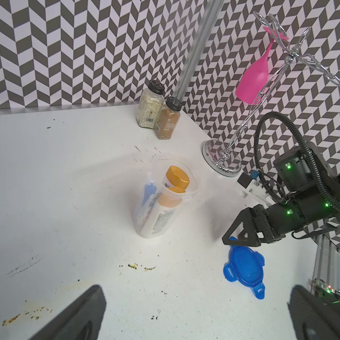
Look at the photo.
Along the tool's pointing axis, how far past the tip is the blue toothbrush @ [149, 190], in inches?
approximately 7.7 in
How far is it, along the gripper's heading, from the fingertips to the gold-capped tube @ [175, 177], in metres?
approximately 0.213 m
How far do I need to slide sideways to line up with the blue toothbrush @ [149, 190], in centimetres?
5.9 cm left
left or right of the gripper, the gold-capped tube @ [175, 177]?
left
